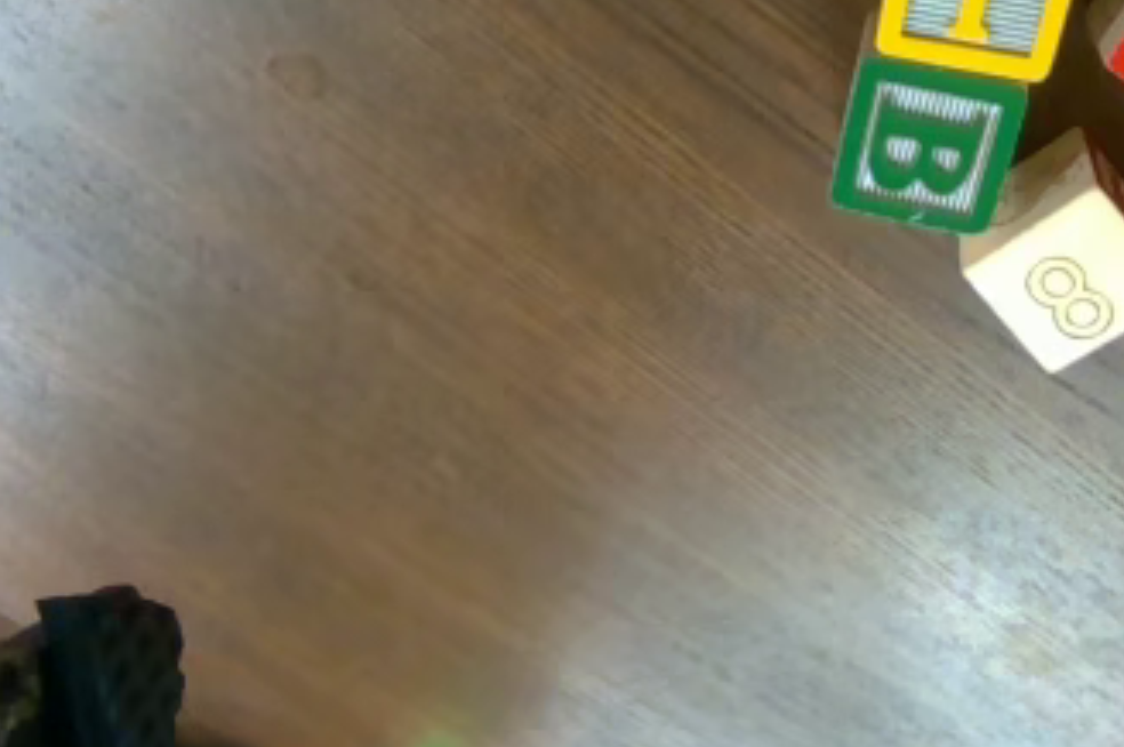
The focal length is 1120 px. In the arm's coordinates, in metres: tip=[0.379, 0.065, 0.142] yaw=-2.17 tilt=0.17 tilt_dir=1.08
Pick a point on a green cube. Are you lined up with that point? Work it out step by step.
Green cube: pixel (933, 118)
Going straight down, the gripper lands at: (831, 135)
Error right in the image: about 0.018 m
Error up in the image: about 0.005 m
Image right, in the arm's axes = (cos(yaw), sin(yaw)) = (cos(-2.17), sin(-2.17)) = (-0.564, -0.826)
Image up, in the arm's axes = (-sin(yaw), cos(yaw)) = (0.826, -0.564)
Move = error right * image right + error up * image up = 0.018 * (-0.564, -0.826) + 0.005 * (0.826, -0.564) = (-0.006, -0.018) m
Target = tip + move = (0.379, 0.065) + (-0.006, -0.018) = (0.373, 0.047) m
Distance to move = sqrt((-0.006)^2 + (-0.018)^2) = 0.019 m
Lined up (within 0.02 m)? 0.019 < 0.02, so yes
